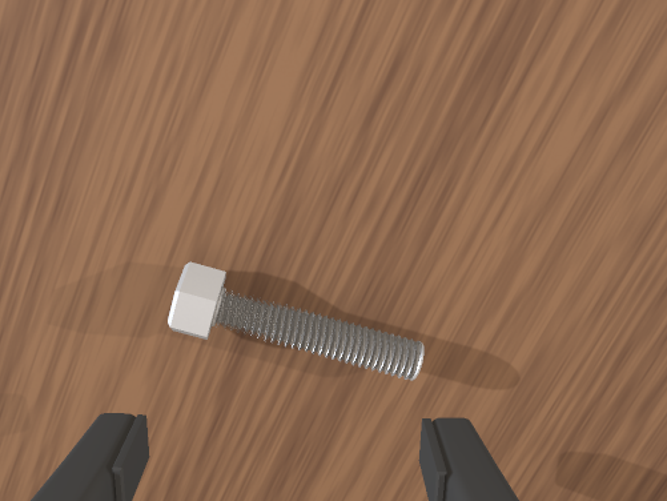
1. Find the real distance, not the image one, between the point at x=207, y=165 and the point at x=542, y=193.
9 centimetres
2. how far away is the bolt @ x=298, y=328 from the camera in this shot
19 centimetres
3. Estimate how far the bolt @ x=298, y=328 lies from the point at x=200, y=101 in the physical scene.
7 centimetres
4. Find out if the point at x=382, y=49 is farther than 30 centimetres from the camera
no
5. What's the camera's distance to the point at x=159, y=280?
20 centimetres
